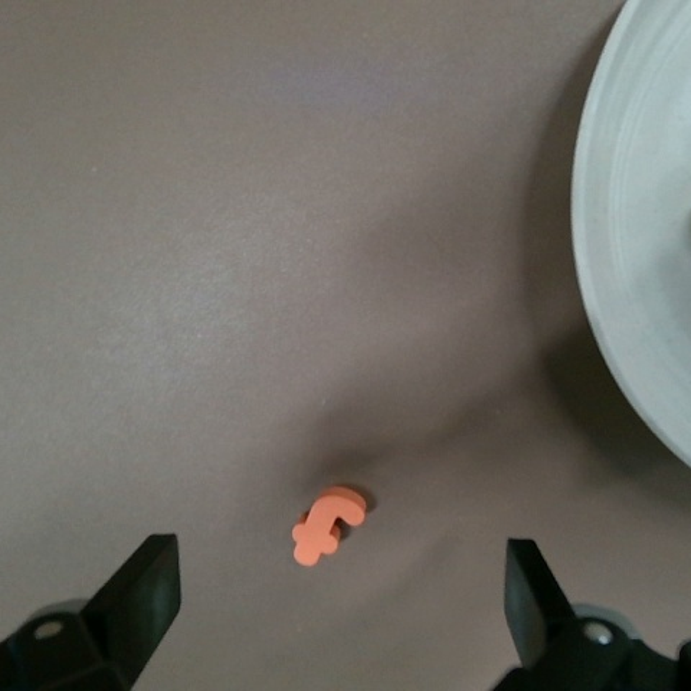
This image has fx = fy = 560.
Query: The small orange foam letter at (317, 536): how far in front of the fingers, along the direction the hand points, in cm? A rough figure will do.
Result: 3
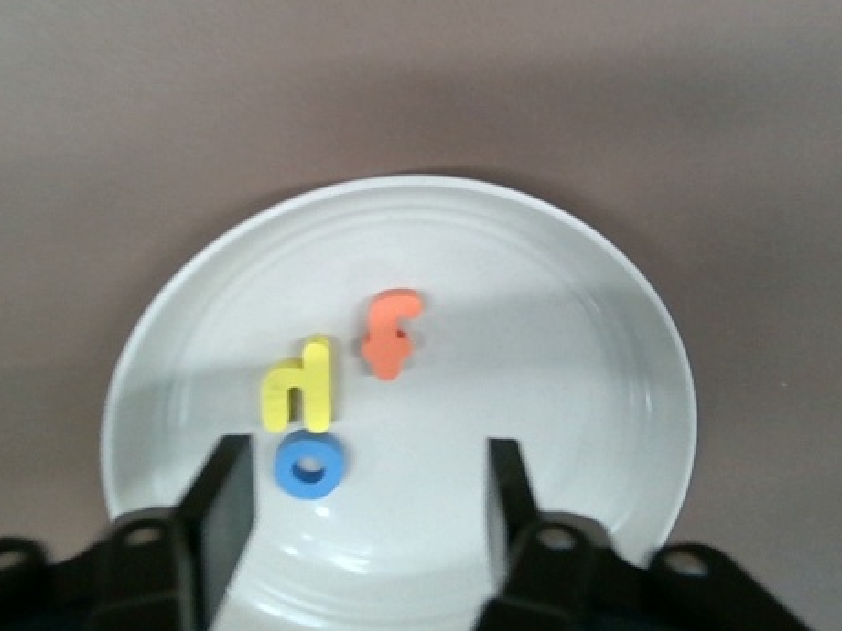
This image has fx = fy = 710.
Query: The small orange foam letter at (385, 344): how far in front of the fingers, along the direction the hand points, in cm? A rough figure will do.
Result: 8
